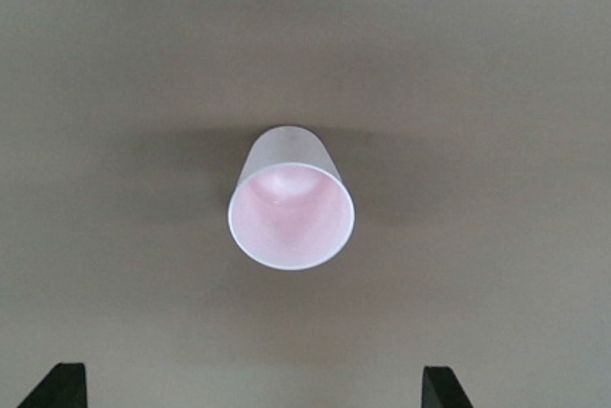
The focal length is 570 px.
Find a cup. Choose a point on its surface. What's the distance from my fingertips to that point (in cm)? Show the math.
Where the fingertips would meet: pixel (257, 378), depth ≈ 16.4 cm
Cup: pixel (290, 215), depth ≈ 41.0 cm
Ahead = object depth - fingertip depth = 41.0 - 16.4 = 24.6 cm
Right of the fingertips ≈ 0.9 cm
Down from the fingertips ≈ -2.5 cm
Straight-line distance = √(ahead² + right² + down²) = √(24.6² + 0.9² + (-2.5)²) = 24.7 cm
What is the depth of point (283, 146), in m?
0.367
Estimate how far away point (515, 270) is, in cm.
47.5
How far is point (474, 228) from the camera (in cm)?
45.4
